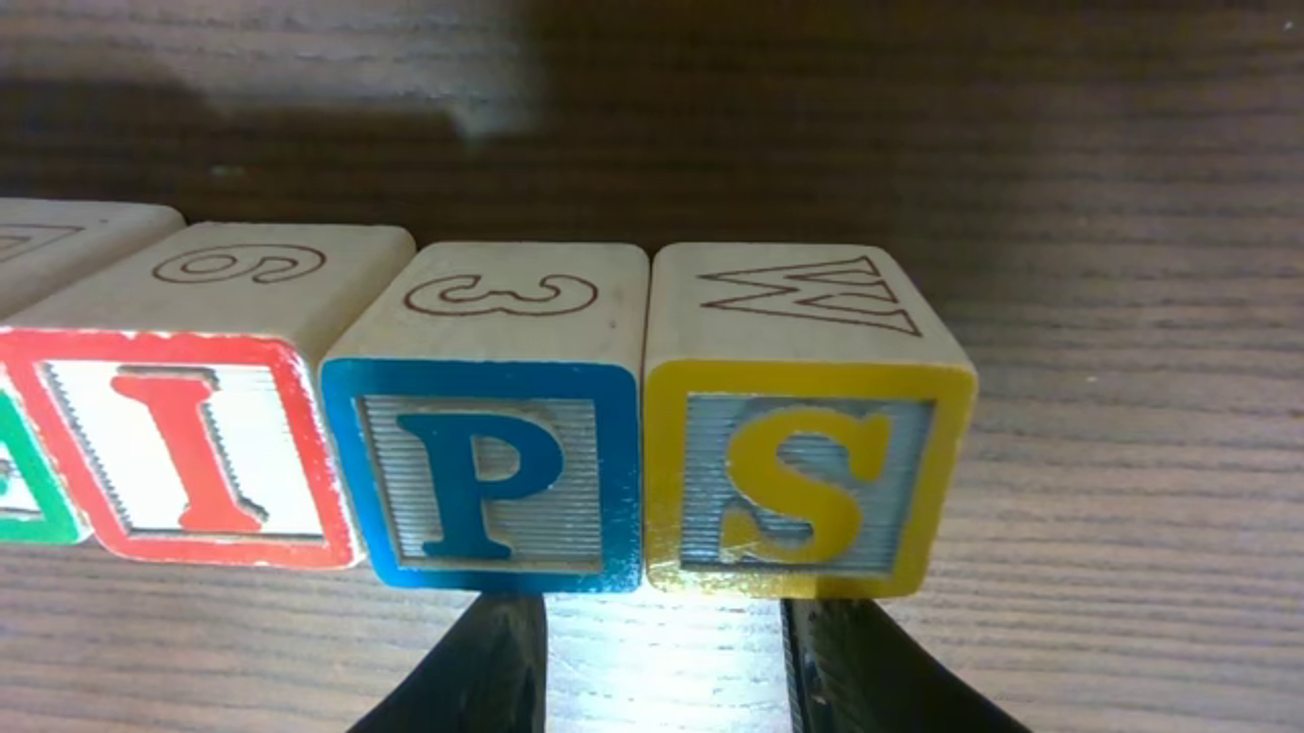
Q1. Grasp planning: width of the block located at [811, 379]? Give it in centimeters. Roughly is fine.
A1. 3 cm.

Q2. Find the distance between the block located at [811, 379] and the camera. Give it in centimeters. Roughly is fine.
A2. 6 cm.

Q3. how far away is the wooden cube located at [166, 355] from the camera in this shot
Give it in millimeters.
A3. 60 mm.

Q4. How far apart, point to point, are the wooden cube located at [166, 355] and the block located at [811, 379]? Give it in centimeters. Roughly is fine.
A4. 6 cm.

